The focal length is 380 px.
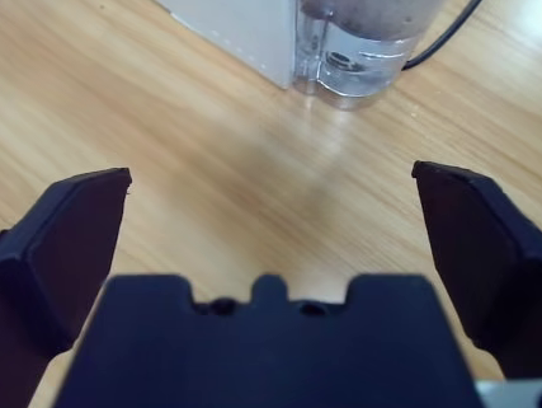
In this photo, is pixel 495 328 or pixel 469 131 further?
pixel 469 131

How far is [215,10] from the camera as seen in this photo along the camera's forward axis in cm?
26.1

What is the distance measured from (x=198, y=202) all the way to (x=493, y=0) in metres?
0.296

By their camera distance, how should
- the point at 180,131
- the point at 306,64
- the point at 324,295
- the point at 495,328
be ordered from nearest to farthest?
the point at 495,328, the point at 306,64, the point at 324,295, the point at 180,131

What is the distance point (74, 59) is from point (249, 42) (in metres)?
0.164

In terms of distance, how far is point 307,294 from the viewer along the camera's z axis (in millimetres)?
286

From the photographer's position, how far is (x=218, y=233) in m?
0.295

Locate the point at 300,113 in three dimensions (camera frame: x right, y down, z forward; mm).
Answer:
(24, -74, 305)

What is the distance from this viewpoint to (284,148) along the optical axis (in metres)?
0.301

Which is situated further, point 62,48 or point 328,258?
point 62,48

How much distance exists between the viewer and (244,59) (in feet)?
0.987

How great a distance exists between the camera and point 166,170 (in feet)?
0.996

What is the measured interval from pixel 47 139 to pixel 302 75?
0.712ft

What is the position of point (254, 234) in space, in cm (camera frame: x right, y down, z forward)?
(-1.3, 2.4, 29.3)

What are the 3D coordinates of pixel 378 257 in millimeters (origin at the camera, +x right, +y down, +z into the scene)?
(81, 40, 286)

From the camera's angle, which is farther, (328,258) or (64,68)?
(64,68)

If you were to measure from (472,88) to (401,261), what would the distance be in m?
0.151

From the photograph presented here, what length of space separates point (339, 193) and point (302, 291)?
80 millimetres

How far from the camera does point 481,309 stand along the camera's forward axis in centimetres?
8.6

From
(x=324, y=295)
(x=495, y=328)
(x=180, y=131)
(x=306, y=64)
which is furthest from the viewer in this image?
(x=180, y=131)

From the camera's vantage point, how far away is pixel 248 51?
28.4cm

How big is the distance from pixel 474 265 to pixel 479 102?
25.8 cm

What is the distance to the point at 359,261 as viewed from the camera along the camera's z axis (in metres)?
0.287
